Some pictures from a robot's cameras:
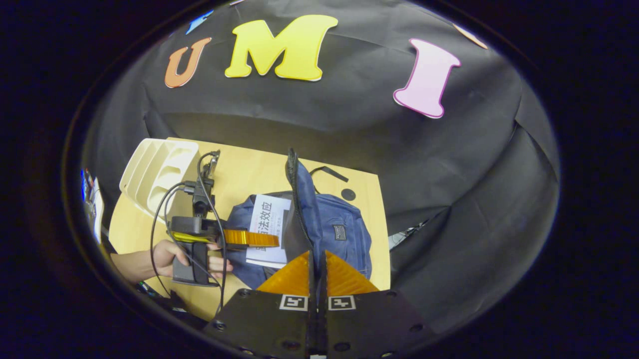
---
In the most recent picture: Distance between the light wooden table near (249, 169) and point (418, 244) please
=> Point (418, 244) lies at a distance from the light wooden table near (249, 169) of about 98.7 cm.
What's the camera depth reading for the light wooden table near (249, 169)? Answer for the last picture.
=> Looking through the camera, the light wooden table near (249, 169) is about 59.1 cm away.
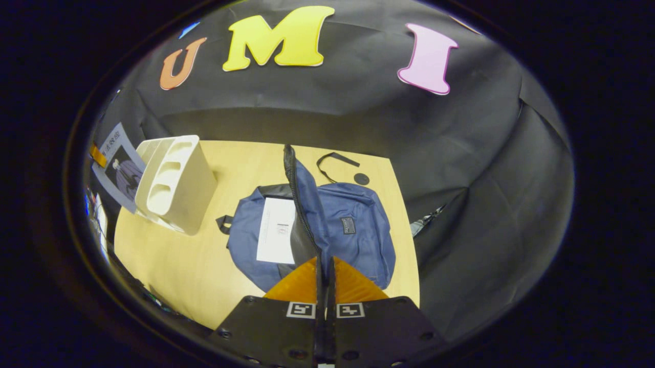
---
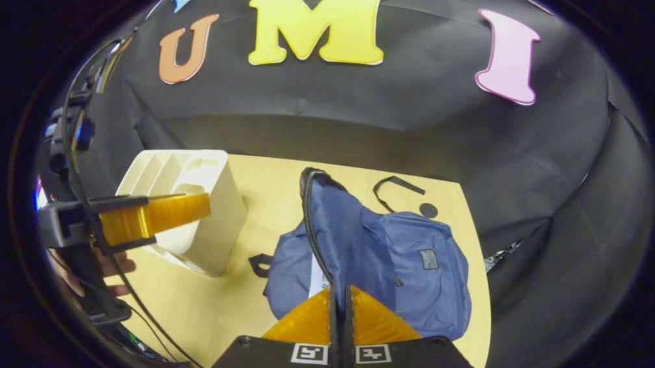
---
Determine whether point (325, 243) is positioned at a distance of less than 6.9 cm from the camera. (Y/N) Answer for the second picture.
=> N
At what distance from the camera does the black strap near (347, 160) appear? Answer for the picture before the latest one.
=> Looking through the camera, the black strap near (347, 160) is about 60.5 cm away.
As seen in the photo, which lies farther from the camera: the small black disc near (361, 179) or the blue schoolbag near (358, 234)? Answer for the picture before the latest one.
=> Comparing the blue schoolbag near (358, 234) and the small black disc near (361, 179), the more distant object is the small black disc.
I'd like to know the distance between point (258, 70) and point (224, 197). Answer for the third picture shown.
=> A string stretched from point (258, 70) to point (224, 197) would measure 40.2 cm.
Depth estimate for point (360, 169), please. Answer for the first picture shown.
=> The z-distance from the camera to point (360, 169) is 66.4 cm.
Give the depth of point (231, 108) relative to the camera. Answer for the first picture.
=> The z-distance from the camera to point (231, 108) is 48.0 cm.
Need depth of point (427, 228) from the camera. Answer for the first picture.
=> Measured from the camera, point (427, 228) is 75.9 cm away.
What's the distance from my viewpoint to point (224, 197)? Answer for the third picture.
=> The z-distance from the camera to point (224, 197) is 40.3 cm.
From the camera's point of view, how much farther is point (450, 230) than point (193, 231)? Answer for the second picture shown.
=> Depth-wise, point (450, 230) exceeds point (193, 231) by 31.5 cm.
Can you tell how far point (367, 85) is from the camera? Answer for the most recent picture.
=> The camera depth at point (367, 85) is 45.9 cm.
